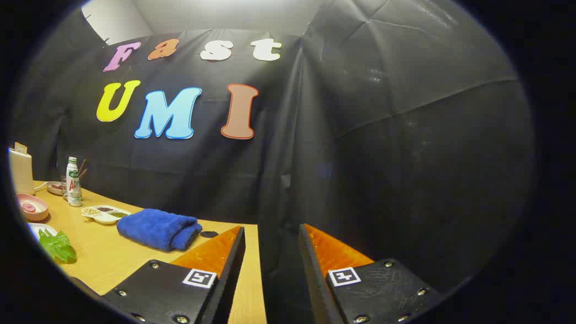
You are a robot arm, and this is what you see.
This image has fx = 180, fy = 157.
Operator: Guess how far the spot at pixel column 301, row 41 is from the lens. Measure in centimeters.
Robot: 72.7 cm
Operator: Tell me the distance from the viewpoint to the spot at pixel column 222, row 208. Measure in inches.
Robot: 26.3 in
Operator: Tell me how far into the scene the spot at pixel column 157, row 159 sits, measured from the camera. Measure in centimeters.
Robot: 62.4 cm
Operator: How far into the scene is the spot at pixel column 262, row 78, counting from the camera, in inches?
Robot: 28.7 in
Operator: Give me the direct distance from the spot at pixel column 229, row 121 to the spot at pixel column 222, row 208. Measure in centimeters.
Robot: 40.8 cm
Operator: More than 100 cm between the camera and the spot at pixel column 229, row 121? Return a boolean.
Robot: false
